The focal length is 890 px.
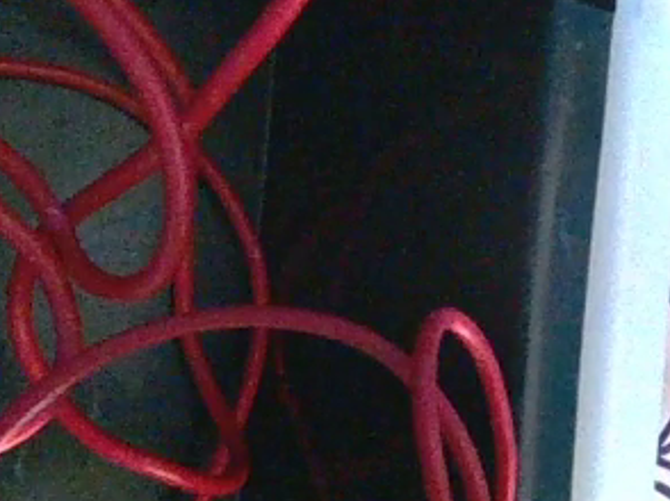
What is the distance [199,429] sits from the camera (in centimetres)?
15.5

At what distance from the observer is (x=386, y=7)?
0.421 ft

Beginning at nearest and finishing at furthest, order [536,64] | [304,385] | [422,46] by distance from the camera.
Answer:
[536,64], [422,46], [304,385]

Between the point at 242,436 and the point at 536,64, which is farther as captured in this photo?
the point at 242,436

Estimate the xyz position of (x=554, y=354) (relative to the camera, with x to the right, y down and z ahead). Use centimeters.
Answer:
(2.4, 1.1, 9.6)

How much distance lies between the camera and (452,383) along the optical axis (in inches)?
4.00

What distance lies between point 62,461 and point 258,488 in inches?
1.22

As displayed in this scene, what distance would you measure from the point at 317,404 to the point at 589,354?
52 millimetres

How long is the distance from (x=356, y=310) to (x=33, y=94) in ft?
0.20

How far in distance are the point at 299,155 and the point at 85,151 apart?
3.3cm

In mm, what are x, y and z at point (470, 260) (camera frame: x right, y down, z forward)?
(16, 1, 104)

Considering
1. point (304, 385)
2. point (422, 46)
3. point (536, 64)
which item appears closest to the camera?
point (536, 64)

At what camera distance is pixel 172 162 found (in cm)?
9.8

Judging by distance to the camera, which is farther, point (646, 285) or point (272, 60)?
point (272, 60)

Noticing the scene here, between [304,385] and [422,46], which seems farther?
[304,385]

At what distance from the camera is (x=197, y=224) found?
15.5 cm

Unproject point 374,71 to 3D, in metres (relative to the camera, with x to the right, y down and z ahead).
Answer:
(0.006, -0.026, 0.129)

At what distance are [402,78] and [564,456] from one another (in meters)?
0.06

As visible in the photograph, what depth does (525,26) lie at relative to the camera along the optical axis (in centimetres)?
10.0

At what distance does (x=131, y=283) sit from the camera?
0.10 meters

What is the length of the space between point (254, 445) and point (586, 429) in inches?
2.84

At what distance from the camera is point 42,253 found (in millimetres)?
105

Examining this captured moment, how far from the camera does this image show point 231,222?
0.16 m
